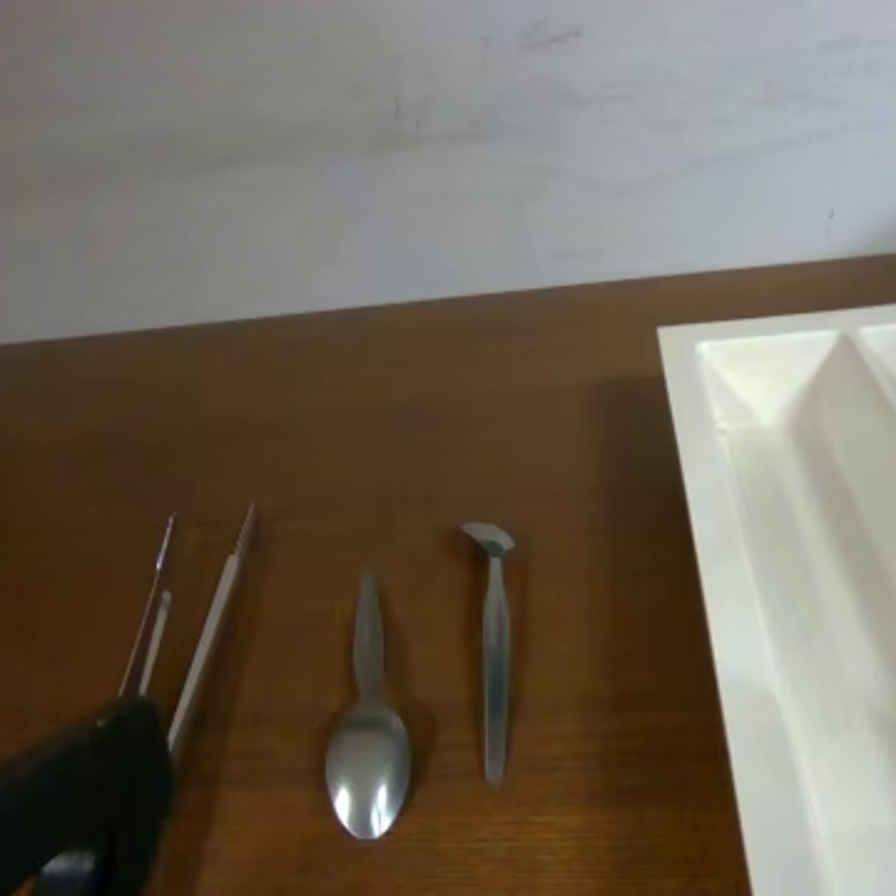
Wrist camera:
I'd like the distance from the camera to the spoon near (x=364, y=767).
26 cm
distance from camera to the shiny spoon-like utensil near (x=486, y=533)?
37 cm
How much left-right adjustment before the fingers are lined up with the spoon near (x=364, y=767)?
6 cm left
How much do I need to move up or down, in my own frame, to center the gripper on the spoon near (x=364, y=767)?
13 cm down
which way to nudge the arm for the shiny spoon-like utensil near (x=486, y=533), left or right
left
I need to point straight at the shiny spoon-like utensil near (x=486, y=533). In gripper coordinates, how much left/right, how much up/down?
3 cm left, then 13 cm down
